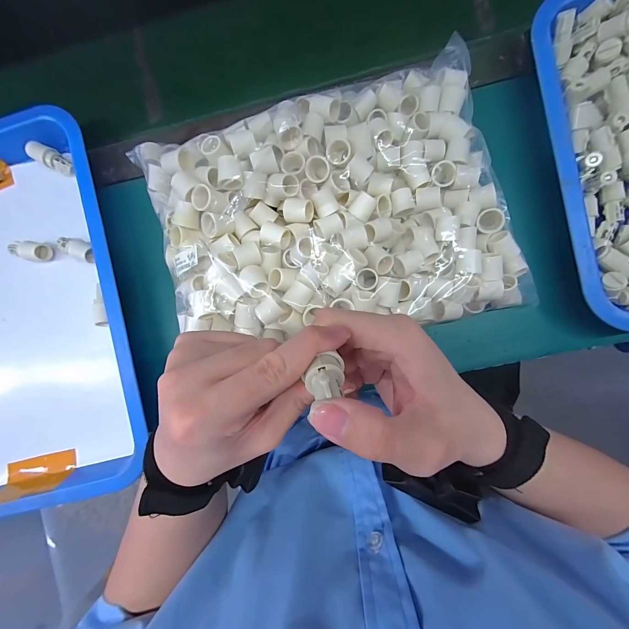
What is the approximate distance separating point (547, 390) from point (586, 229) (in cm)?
104.7

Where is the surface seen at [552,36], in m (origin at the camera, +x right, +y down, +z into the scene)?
(0.234, -0.273, 0.286)

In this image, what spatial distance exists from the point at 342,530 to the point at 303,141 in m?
0.33

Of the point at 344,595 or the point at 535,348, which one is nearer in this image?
the point at 344,595

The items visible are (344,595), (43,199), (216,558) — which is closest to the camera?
(344,595)

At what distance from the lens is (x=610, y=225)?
0.957 feet

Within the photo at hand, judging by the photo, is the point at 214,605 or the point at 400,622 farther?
the point at 214,605

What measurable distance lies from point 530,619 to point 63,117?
0.56 metres

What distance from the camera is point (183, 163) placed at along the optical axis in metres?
0.28

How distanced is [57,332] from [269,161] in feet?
1.73

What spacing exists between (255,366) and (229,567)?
190 millimetres

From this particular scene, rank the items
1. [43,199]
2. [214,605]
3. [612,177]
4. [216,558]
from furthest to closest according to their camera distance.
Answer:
[43,199], [612,177], [216,558], [214,605]

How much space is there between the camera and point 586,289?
0.907 ft

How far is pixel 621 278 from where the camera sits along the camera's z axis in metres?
0.27

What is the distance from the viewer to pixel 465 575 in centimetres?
15.6

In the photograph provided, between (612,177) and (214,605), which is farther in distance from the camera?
(612,177)

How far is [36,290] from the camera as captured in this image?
1.602 ft

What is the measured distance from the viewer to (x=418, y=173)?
0.29 m

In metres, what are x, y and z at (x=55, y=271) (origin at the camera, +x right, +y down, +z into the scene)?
(-0.457, -0.076, 0.514)

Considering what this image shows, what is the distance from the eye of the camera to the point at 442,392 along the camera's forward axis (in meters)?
0.15

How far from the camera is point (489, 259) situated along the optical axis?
271 mm

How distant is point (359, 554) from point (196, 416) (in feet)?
0.51

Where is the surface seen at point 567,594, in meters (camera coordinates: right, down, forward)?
(0.130, 0.144, 0.150)
